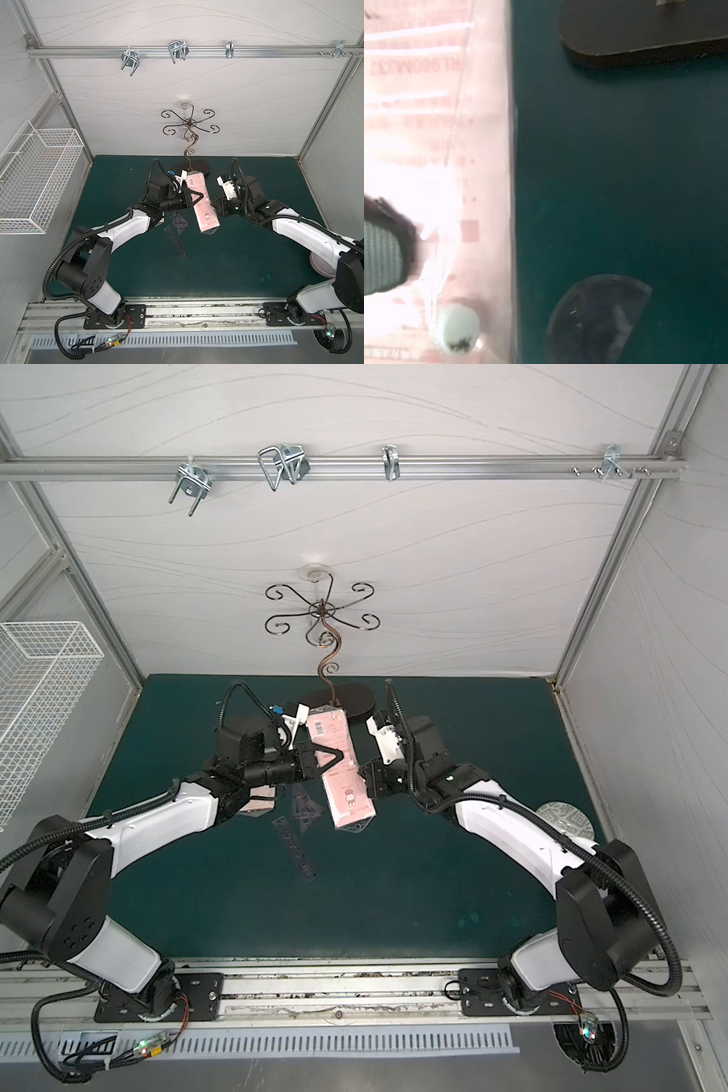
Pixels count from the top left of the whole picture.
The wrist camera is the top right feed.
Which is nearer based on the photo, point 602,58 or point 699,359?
point 699,359

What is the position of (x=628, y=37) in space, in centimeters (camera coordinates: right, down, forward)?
(7.4, -12.6, 34.8)

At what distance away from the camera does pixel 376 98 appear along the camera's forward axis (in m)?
0.085

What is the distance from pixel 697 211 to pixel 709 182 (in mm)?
25

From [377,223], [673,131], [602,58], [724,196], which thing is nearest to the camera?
[377,223]

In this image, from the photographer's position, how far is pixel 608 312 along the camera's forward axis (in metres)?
0.256

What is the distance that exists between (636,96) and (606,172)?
7.8 centimetres

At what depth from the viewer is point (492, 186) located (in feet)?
0.302

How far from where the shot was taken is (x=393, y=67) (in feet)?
0.279

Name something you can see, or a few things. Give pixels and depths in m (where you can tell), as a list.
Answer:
- white round snap button [456, 329]
- half-round protractor [595, 339]: 0.249 m

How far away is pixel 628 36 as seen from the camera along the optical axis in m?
0.348

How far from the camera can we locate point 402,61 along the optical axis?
0.280 feet

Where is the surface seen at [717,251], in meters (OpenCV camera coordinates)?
(0.121, 0.049, 0.260)

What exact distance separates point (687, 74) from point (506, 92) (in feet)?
0.941

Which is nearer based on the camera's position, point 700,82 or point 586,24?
point 700,82

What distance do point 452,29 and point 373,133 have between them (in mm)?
33

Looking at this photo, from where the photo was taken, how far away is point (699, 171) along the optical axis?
0.290 metres

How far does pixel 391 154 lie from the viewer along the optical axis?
8.7 cm
